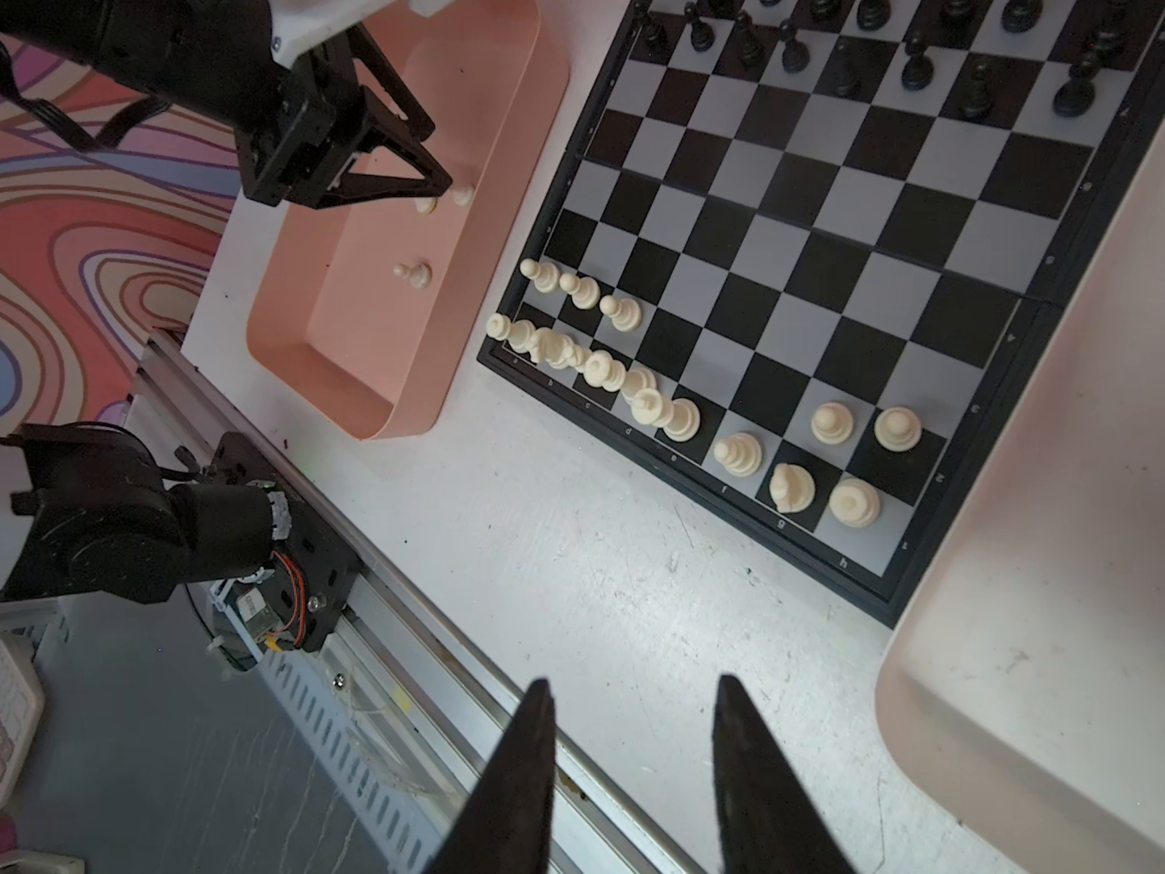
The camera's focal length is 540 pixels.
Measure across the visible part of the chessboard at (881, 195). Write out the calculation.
Real span ≈ 24.9 cm
Opposite edges: (608, 56), (1071, 293)
Span in the image = √((1071 - 608)² + (293 - 56)²) = 520 px
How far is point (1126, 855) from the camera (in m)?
0.179
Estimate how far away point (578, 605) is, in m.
0.291
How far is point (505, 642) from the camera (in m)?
0.309
